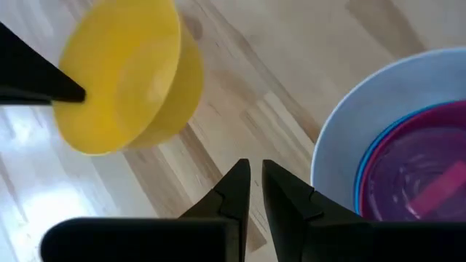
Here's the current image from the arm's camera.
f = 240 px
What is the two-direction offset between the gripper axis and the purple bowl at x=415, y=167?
125 millimetres to the right / 28 millimetres down
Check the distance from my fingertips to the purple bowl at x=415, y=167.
approx. 141 millimetres
